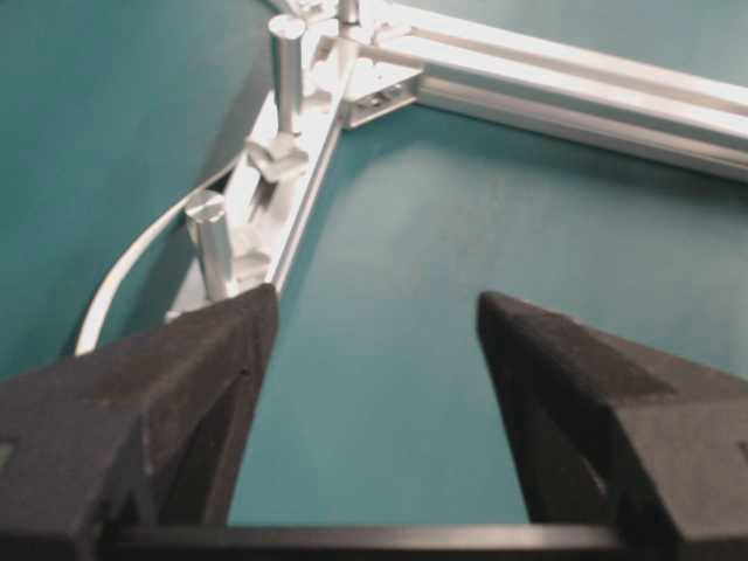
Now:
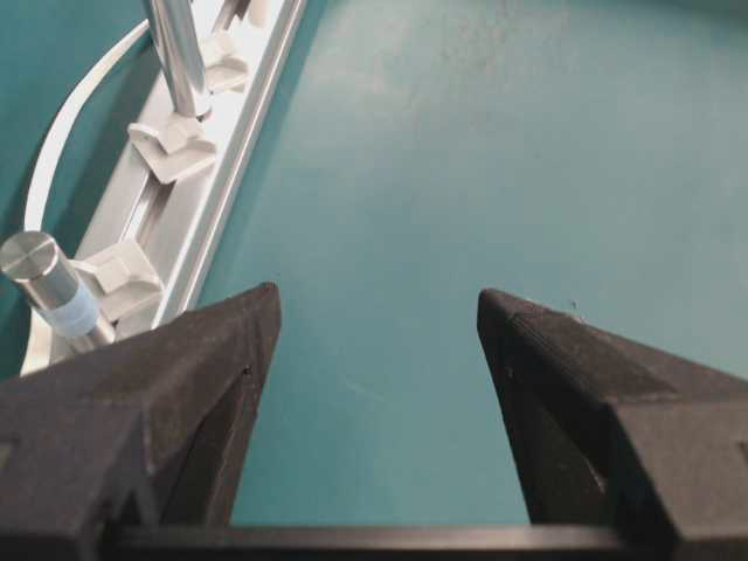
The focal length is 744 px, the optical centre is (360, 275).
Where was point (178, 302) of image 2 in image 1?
hidden
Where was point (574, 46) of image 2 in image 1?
[557, 226]
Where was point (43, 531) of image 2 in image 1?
on the gripper
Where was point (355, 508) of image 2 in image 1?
out of view
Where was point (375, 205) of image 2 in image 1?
[380, 374]
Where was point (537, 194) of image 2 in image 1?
hidden
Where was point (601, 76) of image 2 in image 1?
[582, 254]
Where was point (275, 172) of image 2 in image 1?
[290, 342]
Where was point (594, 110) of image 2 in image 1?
[576, 286]
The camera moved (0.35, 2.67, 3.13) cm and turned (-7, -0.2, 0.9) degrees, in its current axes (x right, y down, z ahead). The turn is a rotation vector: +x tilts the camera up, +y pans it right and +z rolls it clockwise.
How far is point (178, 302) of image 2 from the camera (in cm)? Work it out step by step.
Same point in image 1: hidden, so can't triangulate
Estimated depth ≈ 21.2 cm
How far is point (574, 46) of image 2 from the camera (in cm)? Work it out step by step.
Same point in image 1: (557, 226)
Lens distortion: small
Corrected for the turn = (557, 226) rotated by (7, 0.2, -0.9) degrees = (561, 130)
Shift in y = 130 - 46 = 84 px
Pixels from centre = 130 - 275 = -145 px
Depth = (focal length · move down - pixels from centre · move ahead) / shift = (744 · 2.67 - (-145) · 3.13) / 84 = (1986.48 - (-453.85)) / 84 = 2440.33 / 84 = 29.1 cm
